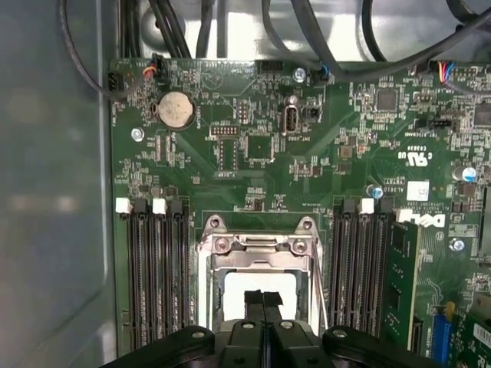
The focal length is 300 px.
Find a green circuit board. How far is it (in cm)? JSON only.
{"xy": [397, 134], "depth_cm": 18.1}
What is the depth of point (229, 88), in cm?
17.9
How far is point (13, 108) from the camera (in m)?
0.109
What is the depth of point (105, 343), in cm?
19.0
